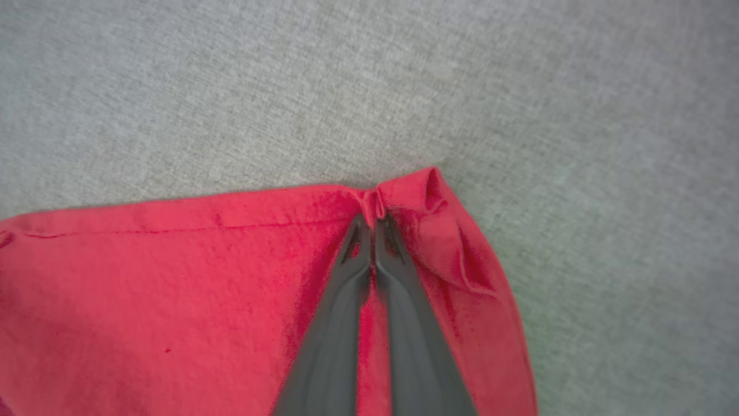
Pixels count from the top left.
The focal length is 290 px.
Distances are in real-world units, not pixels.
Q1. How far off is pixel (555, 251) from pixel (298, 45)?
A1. 0.108 metres.

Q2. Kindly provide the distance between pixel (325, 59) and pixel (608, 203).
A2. 0.100 metres.

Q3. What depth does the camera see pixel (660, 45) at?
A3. 0.076 metres.

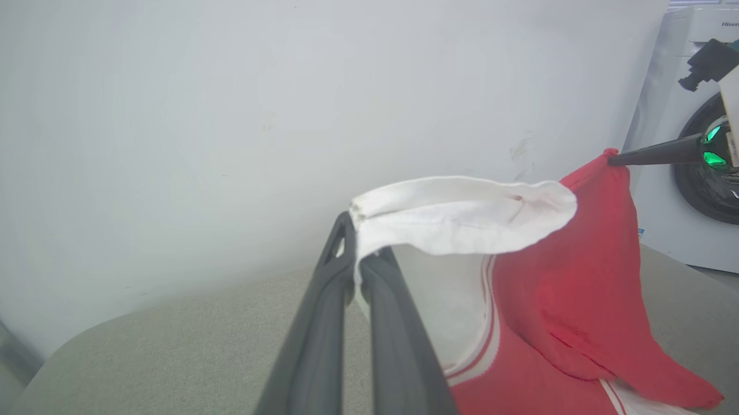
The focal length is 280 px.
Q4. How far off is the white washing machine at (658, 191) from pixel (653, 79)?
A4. 0.341 metres.

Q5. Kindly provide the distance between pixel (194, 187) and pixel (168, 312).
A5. 0.251 metres.

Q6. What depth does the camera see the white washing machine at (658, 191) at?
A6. 0.826 metres.

